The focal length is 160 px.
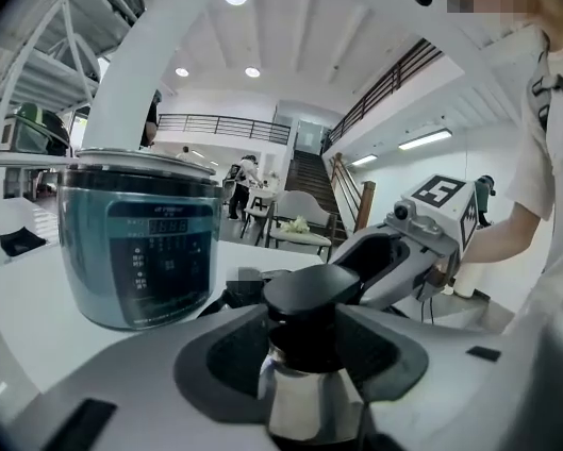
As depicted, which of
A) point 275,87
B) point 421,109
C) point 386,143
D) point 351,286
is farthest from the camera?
point 275,87

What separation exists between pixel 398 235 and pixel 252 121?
700.5 cm

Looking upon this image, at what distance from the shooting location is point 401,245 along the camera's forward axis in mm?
153

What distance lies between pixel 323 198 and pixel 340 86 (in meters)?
5.352

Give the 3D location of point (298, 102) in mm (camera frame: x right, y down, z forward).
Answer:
(574, -4911, 5502)

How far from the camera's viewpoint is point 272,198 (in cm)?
227.3

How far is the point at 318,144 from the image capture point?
6058 mm

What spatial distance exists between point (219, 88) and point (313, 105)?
3.768 m

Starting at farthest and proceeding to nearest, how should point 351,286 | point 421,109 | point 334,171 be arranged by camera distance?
point 334,171, point 421,109, point 351,286

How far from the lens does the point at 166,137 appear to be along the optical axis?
5472 millimetres

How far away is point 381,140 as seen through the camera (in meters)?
3.088

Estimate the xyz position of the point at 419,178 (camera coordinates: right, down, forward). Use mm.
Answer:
(2809, -1003, 2548)

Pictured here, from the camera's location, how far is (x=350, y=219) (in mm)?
3273

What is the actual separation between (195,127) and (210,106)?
38.81 inches

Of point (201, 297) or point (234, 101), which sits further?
point (234, 101)

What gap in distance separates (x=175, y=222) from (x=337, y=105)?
24.887 ft

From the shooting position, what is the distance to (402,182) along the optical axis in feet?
9.941

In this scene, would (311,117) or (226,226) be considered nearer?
(226,226)

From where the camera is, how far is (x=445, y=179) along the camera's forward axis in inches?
5.33

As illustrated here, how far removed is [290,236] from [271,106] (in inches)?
259.61

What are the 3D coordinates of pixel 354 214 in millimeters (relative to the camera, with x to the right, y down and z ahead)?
(1514, -238, 3112)

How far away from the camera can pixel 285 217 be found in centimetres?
132.8

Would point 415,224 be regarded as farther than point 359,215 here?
No
